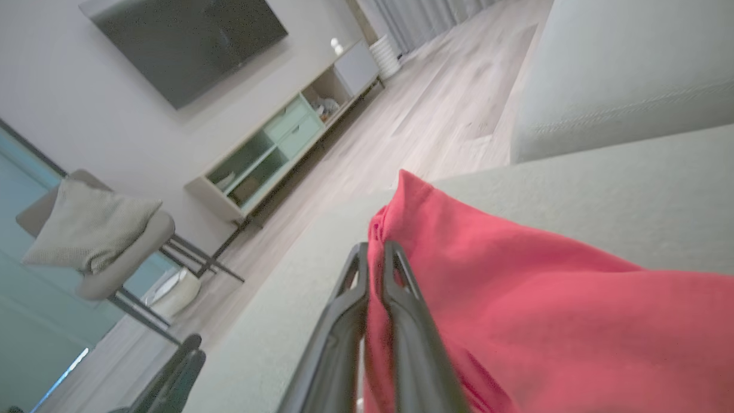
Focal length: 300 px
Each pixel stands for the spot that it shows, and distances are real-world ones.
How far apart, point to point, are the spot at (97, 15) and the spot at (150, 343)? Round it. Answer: Approx. 1.9 m.
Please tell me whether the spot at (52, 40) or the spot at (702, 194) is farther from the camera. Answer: The spot at (52, 40).
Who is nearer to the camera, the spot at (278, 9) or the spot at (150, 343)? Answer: The spot at (150, 343).
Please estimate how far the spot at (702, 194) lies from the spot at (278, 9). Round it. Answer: Approx. 3.2 m.
